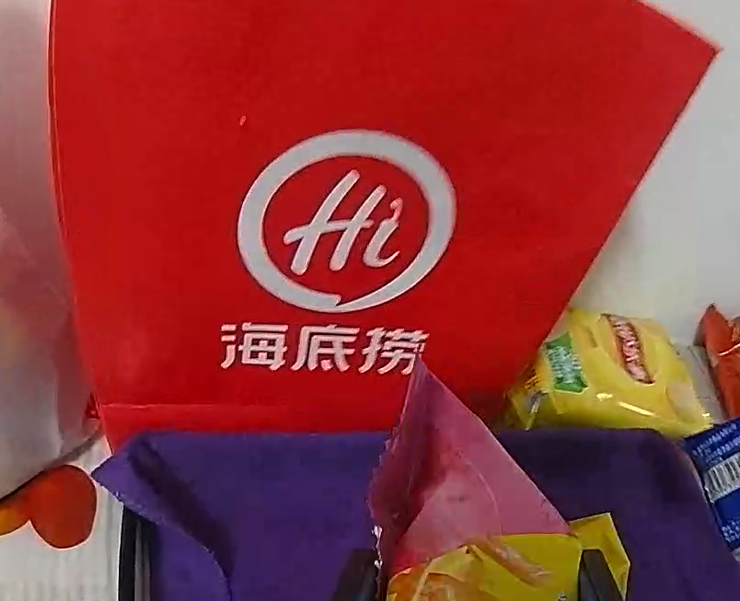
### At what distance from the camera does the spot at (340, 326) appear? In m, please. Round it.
0.25 m

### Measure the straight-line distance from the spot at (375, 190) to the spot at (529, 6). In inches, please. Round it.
3 in

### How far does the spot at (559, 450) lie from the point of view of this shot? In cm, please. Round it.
32 cm

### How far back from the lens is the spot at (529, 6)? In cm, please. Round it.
16 cm

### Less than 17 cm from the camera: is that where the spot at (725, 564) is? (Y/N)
N

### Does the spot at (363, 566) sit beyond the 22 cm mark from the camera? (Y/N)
N

